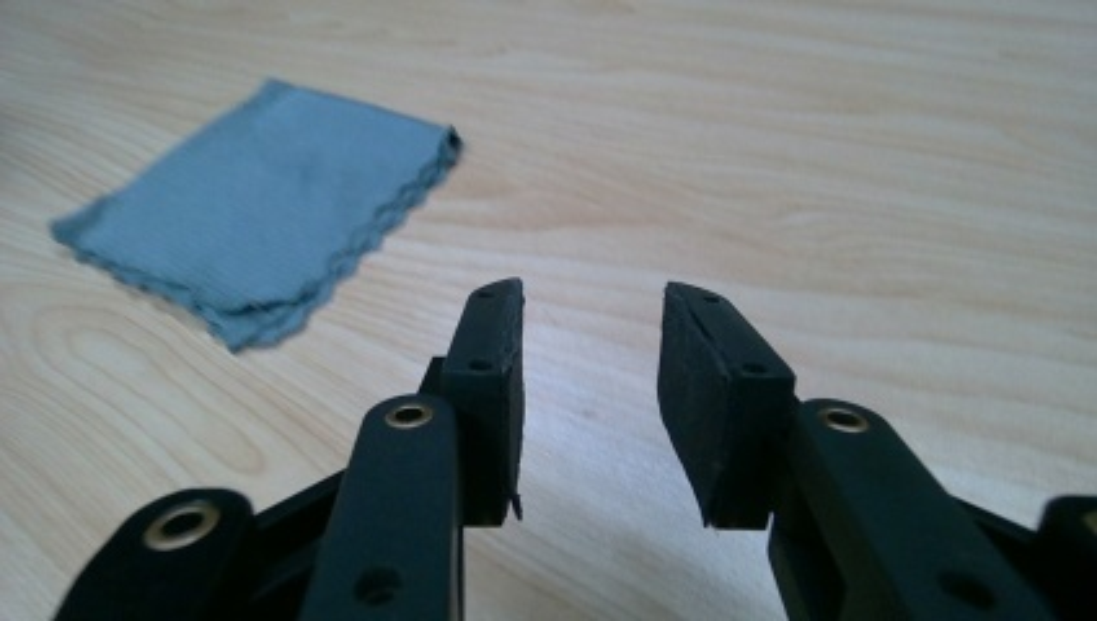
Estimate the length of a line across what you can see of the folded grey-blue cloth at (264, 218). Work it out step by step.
True span ≈ 12.6 cm
Edge pixels: (154, 291), (415, 119)
Span in pixels = √((415 - 154)² + (291 - 119)²) = 313 px
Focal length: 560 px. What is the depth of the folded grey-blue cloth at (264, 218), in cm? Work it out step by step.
Depth = focal length × true span / span in pixels = 560 × 12.6 / 313 = 22.5 cm
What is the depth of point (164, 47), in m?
0.349
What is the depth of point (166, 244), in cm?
21.6
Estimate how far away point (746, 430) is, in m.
0.073
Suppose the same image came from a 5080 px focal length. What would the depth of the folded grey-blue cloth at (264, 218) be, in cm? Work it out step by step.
Depth = focal length × true span / span in pixels = 5080 × 12.6 / 313 = 204.5 cm
